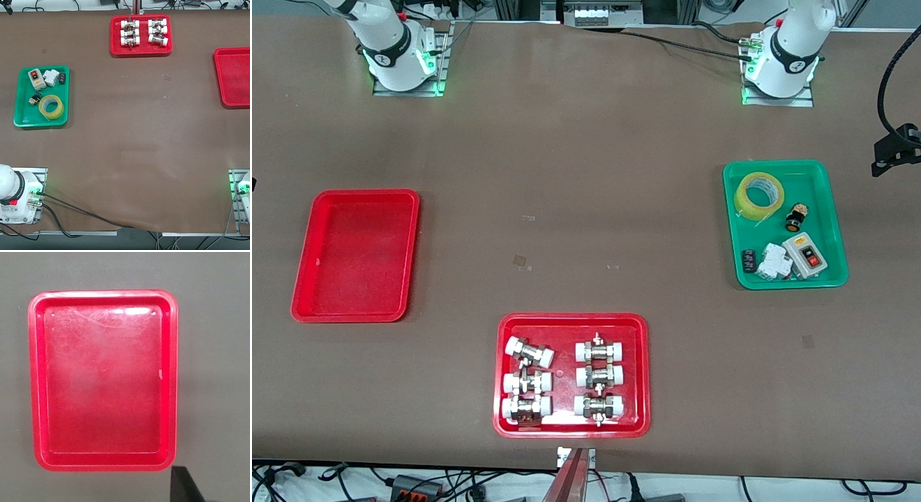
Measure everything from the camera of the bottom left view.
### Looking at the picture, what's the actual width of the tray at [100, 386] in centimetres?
26.5

